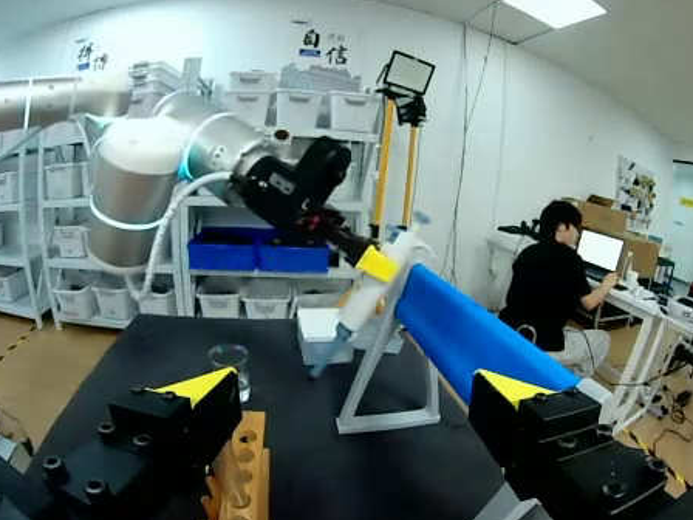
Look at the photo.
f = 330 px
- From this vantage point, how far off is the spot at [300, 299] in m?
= 2.16
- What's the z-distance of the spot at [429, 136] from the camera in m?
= 2.41
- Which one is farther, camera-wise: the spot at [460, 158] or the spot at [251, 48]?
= spot at [460, 158]
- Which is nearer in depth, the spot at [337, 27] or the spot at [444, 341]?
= spot at [444, 341]
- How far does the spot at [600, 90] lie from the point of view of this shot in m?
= 2.60
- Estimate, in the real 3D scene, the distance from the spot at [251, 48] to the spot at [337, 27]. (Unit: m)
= 0.68
